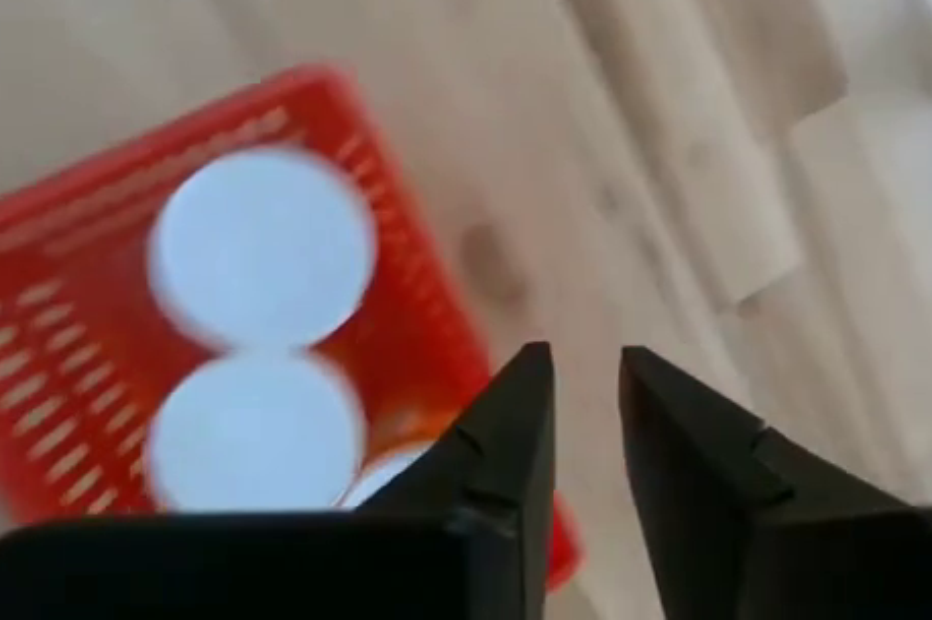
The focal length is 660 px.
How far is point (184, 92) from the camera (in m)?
0.197
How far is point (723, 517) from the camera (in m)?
0.062
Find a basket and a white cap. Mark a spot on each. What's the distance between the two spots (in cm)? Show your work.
Basket: pixel (47, 354), depth ≈ 17.3 cm
White cap: pixel (265, 232), depth ≈ 14.4 cm
Offset in the image plane ≈ 7.7 cm
Depth offset = 17.3 − 14.4 = 2.9 cm
Total distance = √(offset in the image plane² + depth offset²) = √(7.7² + 2.9²) = 8.2 cm
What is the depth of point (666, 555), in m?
0.081
